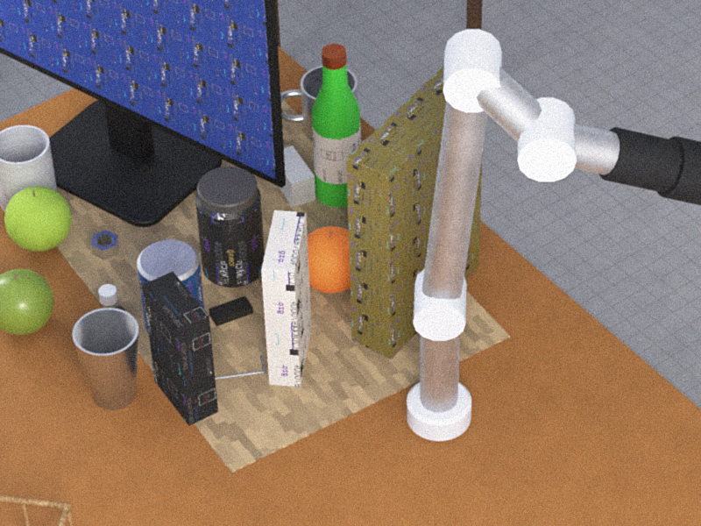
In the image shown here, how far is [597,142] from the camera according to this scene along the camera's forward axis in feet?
6.98

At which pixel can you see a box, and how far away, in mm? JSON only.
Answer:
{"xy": [180, 347], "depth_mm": 2419}

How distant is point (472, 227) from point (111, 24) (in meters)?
0.51

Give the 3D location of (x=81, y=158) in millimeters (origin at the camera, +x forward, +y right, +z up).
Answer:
(2836, -352, 137)

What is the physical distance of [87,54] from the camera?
107.66 inches

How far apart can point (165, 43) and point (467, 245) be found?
53.3cm

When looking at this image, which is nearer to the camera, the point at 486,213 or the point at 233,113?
the point at 233,113

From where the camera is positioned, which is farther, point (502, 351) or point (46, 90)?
point (46, 90)

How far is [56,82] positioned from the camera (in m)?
4.11

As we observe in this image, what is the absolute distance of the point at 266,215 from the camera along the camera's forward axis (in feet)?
9.07

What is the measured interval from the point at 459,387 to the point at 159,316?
357 mm

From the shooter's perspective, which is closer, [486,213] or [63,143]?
[63,143]

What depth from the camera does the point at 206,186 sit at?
259.8cm

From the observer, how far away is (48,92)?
408.7 centimetres

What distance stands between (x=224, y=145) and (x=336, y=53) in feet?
0.60

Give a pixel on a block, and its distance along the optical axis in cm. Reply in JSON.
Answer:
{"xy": [297, 179], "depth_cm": 275.1}

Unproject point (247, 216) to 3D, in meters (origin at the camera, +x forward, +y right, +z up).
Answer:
(2.592, -0.123, 0.055)

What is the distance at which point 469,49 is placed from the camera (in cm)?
212.7

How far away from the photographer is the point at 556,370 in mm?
2564
